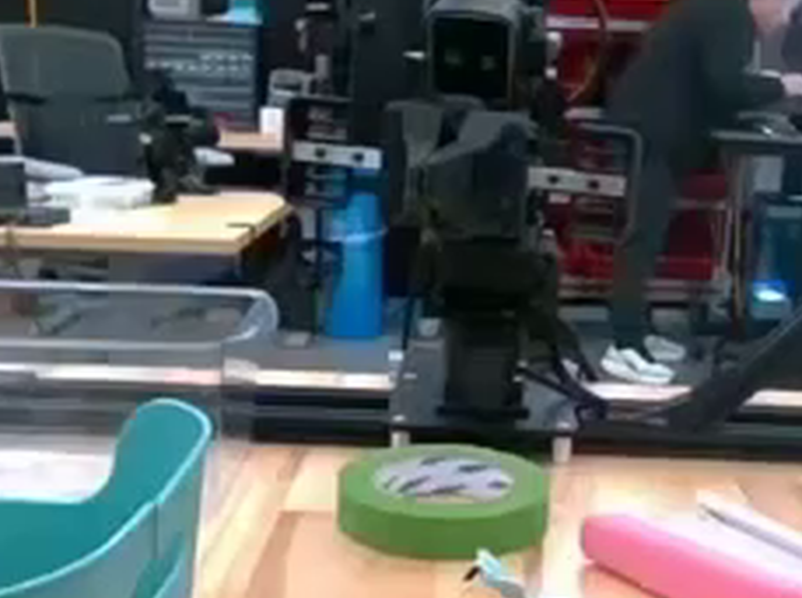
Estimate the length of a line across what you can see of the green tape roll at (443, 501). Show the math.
Real size ≈ 11.1 cm
Edge pixels: (341, 501), (548, 501)
Size in the image = 548 − 341 = 207 px
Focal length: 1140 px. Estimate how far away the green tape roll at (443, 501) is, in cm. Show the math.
Distance from the camera = focal length × real size / size in the image = 1140 × 11.1 / 207 = 61.1 cm
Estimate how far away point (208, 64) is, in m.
4.894
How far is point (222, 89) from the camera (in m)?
4.903
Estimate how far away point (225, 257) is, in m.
2.017
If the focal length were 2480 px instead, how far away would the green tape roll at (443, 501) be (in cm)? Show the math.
Distance from the camera = focal length × real size / size in the image = 2480 × 11.1 / 207 = 133.0 cm
